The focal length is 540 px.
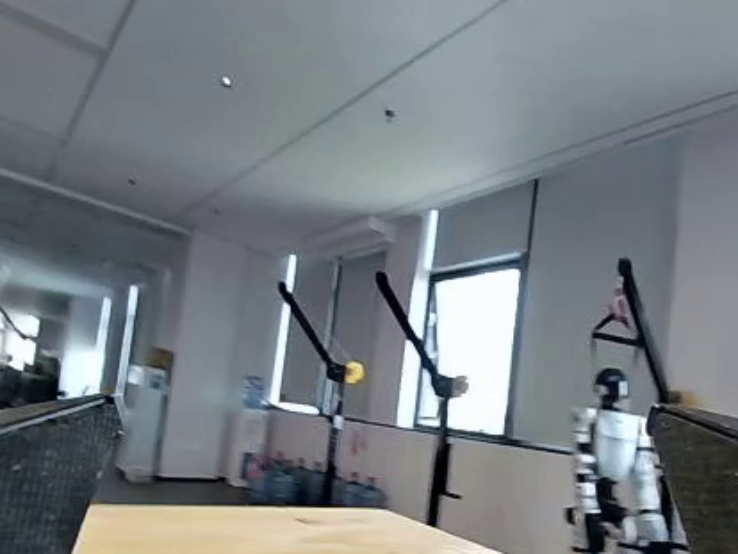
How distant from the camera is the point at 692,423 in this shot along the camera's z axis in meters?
0.08

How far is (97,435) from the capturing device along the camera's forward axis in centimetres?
8.9

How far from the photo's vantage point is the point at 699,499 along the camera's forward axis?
0.251 feet

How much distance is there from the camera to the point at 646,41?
218.5 cm

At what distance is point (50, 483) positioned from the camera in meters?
0.08
